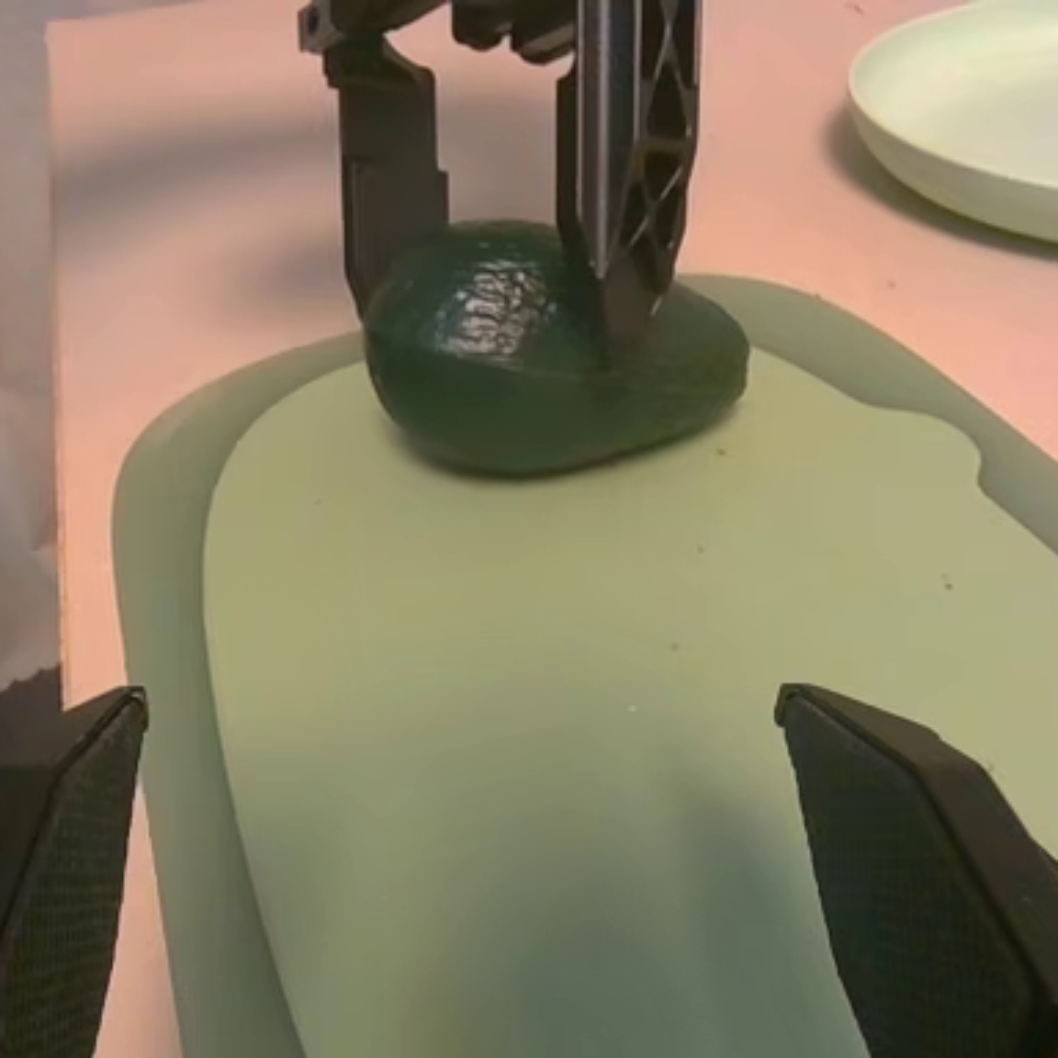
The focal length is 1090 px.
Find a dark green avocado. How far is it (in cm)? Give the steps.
Location: (489, 373)
Endpoints: (367, 349), (748, 349)
Span in the image = 748 - 367 = 381 px
Actual span: about 9.1 cm
Distance = focal length * actual span / span in the image = 1090 * 9.1 / 381 = 26.0 cm
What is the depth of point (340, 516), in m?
0.271
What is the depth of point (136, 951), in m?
0.195
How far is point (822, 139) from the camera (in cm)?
40.2
